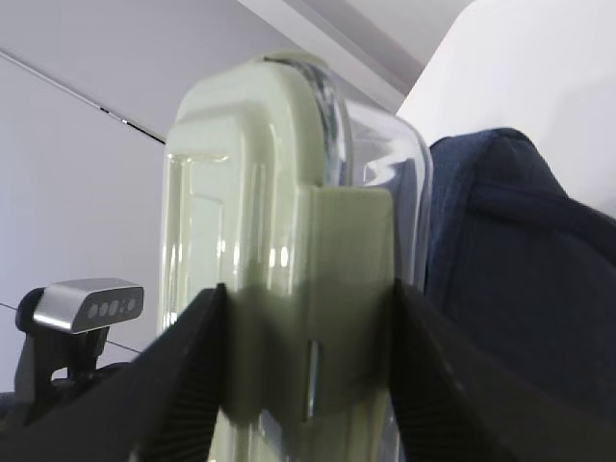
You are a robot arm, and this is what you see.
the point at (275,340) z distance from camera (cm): 11.1
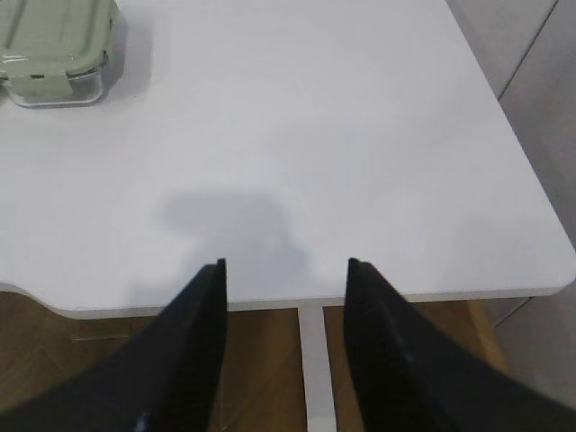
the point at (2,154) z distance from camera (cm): 38.7
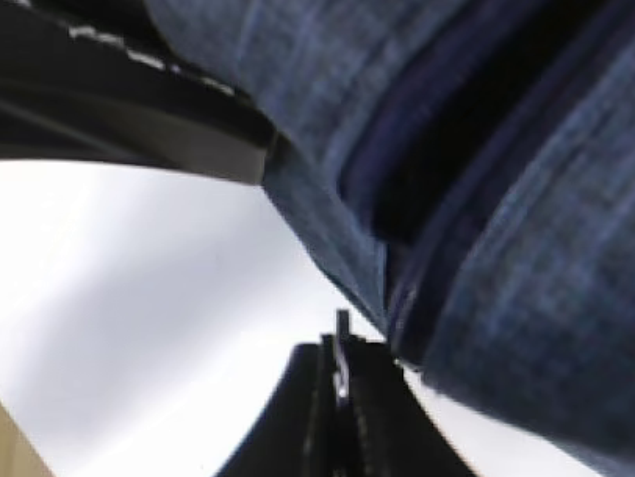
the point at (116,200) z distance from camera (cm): 34.3
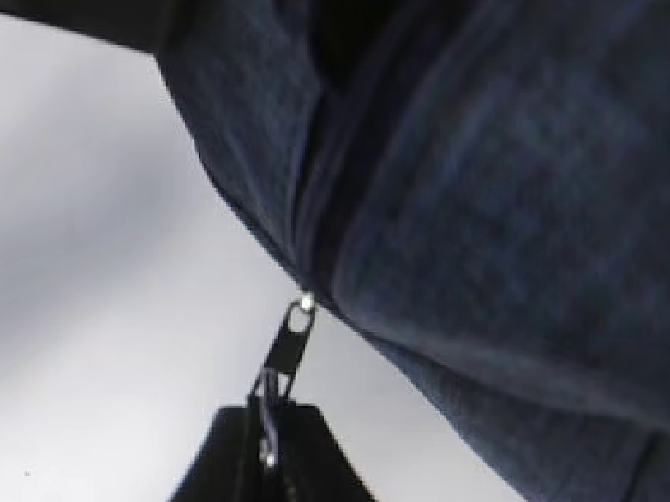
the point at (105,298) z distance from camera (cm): 27.3
